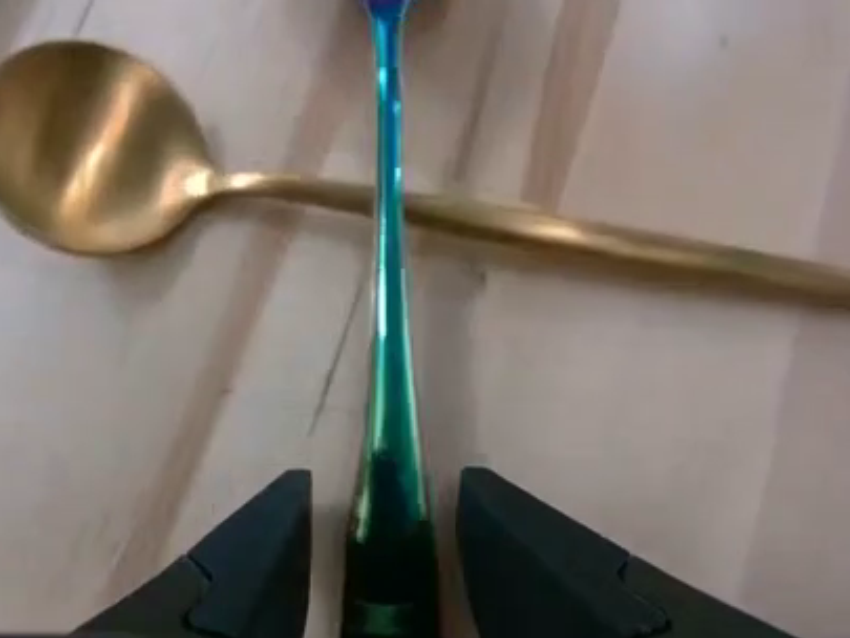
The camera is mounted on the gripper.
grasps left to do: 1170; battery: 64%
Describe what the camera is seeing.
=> A gold spoon with a round bowl lies across a pale wooden surface, with its bowl on the left. A shiny blue-green utensil handle crosses over it, running from the top of the view down between two dark gripper fingers. The far end of that utensil is out of view.
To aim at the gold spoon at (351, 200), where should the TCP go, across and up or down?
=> 7mm to the left, 45mm up.
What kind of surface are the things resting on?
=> A light wooden surface
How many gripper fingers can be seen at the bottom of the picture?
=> Two
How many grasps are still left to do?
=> There are 1170 grasps left to do.
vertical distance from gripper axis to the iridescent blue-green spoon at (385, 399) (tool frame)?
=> 17mm up.
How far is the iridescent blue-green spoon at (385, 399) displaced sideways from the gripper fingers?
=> 2mm to the left.
